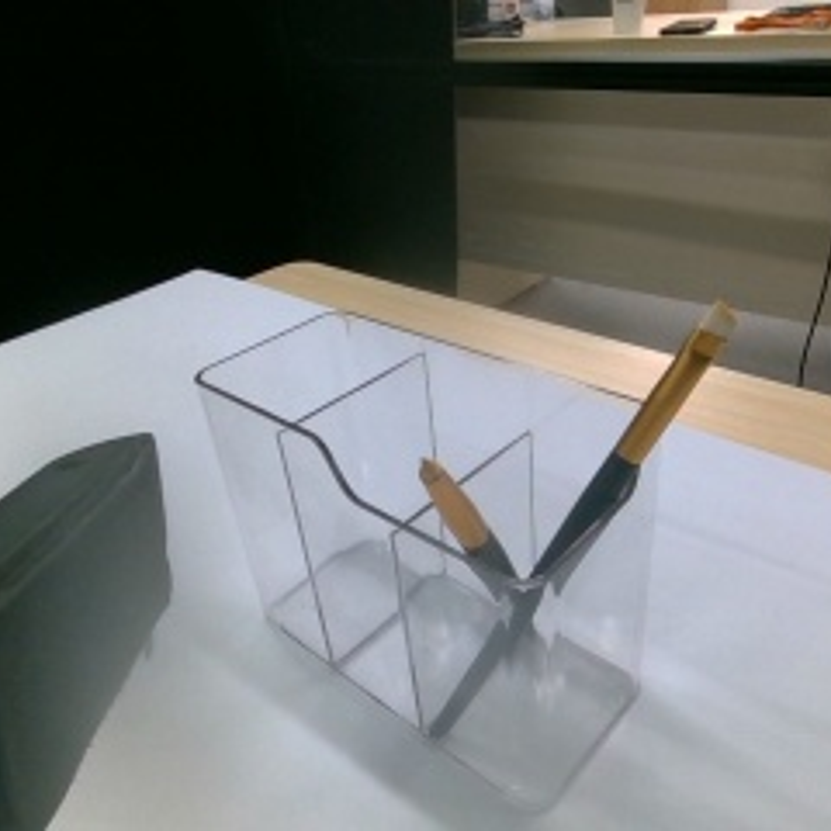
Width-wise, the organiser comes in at 15.1 centimetres.
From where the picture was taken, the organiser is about 17.7 centimetres away.
